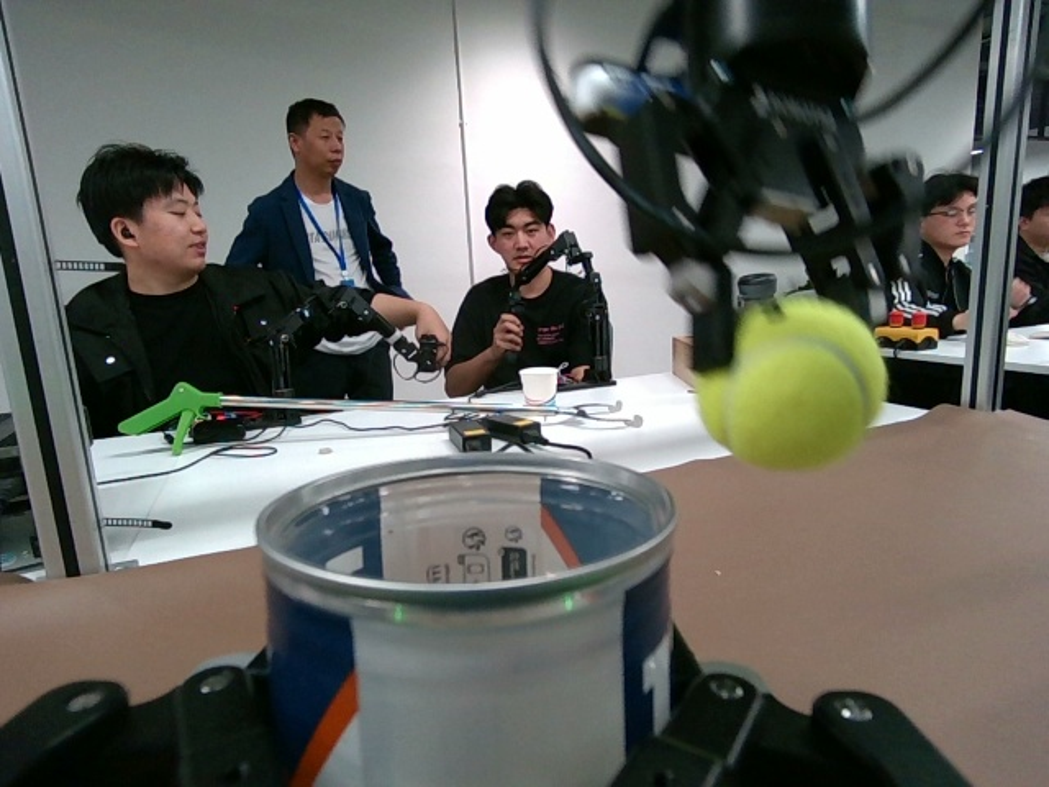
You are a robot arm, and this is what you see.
Prompt: The ball: how wide in centimetres? Number only.
Response: 6.3

Prompt: Distance of the can located at [466, 623] relative to the ball located at [794, 381] in centimetres? Number only.
Response: 20.3

Prompt: Need depth of the can from the camera. In centimetres, please. Number only.
Response: 8.6

